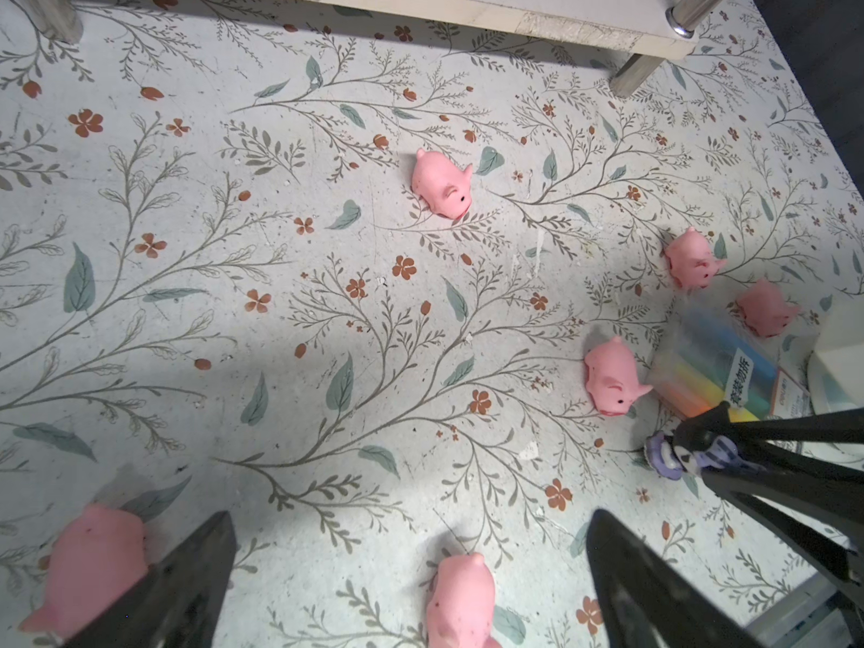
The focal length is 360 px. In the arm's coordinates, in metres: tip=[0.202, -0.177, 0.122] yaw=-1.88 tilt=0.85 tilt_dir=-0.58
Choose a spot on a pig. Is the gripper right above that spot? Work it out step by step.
Pig: pixel (461, 603)
Going straight down, the gripper lands at: (347, 498)
Error right in the picture: about 0.054 m
Error up in the picture: about -0.044 m
Picture right, in the arm's axes = (cos(yaw), sin(yaw)) = (cos(-1.88), sin(-1.88)) = (-0.304, -0.953)
Picture up, in the arm's axes = (-sin(yaw), cos(yaw)) = (0.953, -0.304)
Move = error right * picture right + error up * picture up = 0.054 * (-0.304, -0.953) + (-0.044) * (0.953, -0.304) = (-0.058, -0.038) m
Goal = tip + move = (0.202, -0.177) + (-0.058, -0.038) = (0.144, -0.215) m
Length of the move = sqrt((-0.058)^2 + (-0.038)^2) = 0.069 m
Lined up (within 0.02 m)? 0.069 >= 0.02, so no
